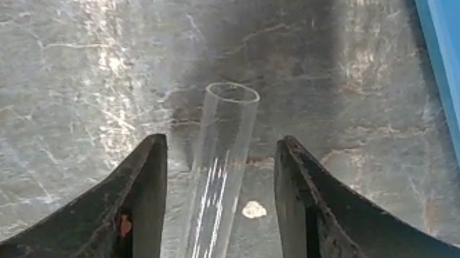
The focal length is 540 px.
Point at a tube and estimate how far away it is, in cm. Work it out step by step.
Location: (231, 104)
Edges: (181, 246), (224, 255)
Size in the image = √((224 - 181)² + (255 - 246)²) = 44 px
True size ≈ 1.4 cm
Depth = focal length × true size / size in the image = 540 × 1.4 / 44 = 17.2 cm
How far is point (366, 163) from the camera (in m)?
0.161
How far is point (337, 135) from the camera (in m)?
0.159
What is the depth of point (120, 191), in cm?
10.5
